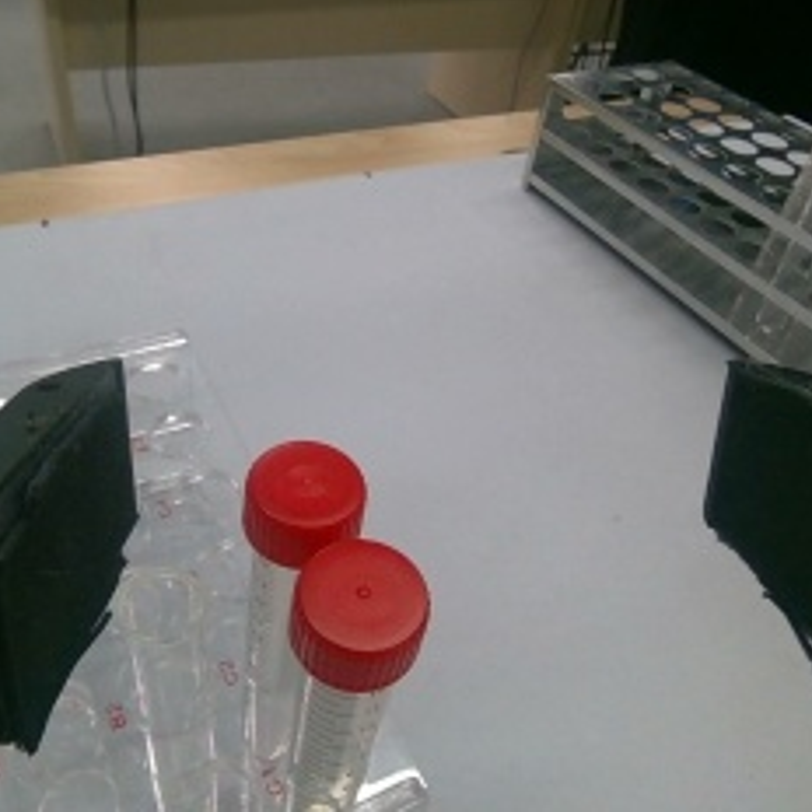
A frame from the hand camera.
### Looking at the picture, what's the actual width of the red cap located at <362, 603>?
approximately 0.8 inches

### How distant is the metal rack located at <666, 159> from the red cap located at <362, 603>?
approximately 13.9 inches

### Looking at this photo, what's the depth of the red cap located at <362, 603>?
approximately 4.4 inches

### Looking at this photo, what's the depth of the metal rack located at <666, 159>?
approximately 15.2 inches

